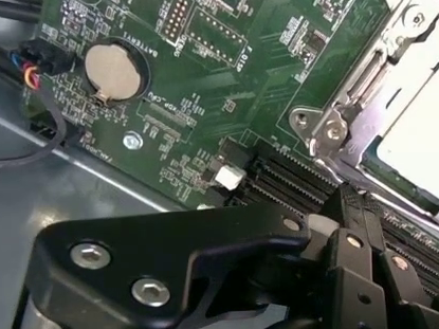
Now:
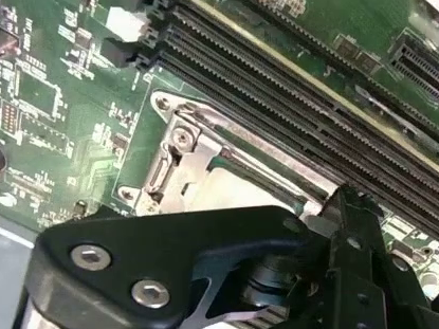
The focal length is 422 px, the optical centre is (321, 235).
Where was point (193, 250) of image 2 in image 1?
on the gripper
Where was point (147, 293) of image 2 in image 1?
on the gripper
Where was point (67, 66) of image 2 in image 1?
out of view
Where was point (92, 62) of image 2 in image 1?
out of view
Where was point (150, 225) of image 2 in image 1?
on the gripper
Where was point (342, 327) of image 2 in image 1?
on the gripper
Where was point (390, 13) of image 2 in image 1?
out of view
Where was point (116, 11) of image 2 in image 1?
out of view
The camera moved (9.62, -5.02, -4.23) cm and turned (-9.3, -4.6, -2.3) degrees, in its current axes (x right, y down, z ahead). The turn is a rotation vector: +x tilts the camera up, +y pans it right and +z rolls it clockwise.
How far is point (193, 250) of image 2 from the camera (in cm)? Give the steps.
Match in image 1: it moves with the camera, so can't triangulate
Depth by eye ~ 8.5 cm
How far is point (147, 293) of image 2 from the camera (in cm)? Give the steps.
Match in image 1: it moves with the camera, so can't triangulate
Depth by eye ~ 7.1 cm
